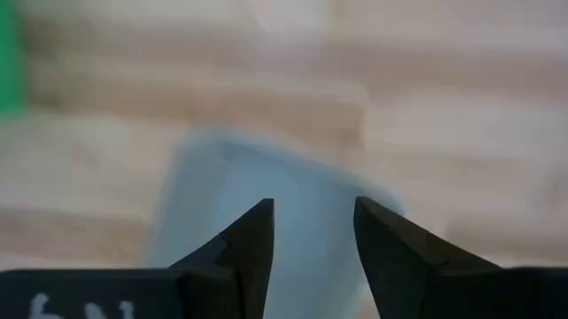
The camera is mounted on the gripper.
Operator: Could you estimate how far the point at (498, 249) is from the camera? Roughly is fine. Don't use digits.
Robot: twenty-six centimetres
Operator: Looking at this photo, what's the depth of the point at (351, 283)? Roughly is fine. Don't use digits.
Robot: twenty-six centimetres
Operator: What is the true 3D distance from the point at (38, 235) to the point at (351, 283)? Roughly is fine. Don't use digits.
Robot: twenty-nine centimetres
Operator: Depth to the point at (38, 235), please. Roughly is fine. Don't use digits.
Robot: twenty-six centimetres
